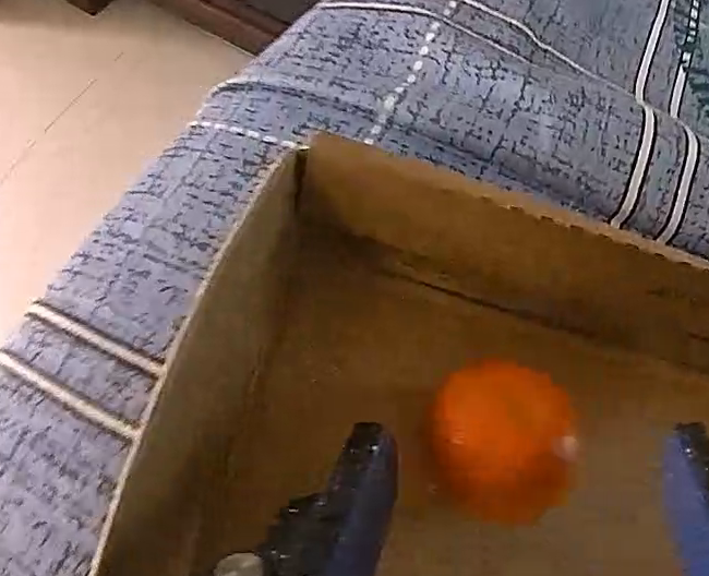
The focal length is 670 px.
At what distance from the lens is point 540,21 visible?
0.211 m

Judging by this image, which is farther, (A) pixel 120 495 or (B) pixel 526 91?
(B) pixel 526 91

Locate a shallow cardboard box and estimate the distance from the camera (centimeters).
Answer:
[643, 280], 13.7 centimeters

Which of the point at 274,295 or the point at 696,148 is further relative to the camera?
the point at 696,148

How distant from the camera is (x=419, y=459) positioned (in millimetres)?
140

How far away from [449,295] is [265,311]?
1.75 inches

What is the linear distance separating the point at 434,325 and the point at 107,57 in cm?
120.0

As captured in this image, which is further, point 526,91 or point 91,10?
point 91,10

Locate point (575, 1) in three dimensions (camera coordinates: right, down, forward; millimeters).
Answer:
(77, -106, 221)

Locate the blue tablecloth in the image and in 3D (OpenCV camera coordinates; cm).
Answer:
(589, 20), at (8.2, -9.8, 21.9)

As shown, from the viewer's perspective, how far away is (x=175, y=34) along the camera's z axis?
3.908 feet

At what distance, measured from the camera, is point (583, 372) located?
0.500 feet

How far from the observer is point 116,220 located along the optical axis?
0.550ft

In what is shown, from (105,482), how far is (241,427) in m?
0.033

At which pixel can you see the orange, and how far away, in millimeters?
(501,440), 118 millimeters

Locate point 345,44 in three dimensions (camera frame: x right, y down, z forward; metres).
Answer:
(-0.005, -0.073, 0.196)

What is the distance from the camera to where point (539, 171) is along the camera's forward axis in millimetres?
172

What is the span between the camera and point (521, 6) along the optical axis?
0.212 metres

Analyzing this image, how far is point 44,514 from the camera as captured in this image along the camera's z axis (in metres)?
0.129

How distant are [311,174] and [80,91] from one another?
3.785ft
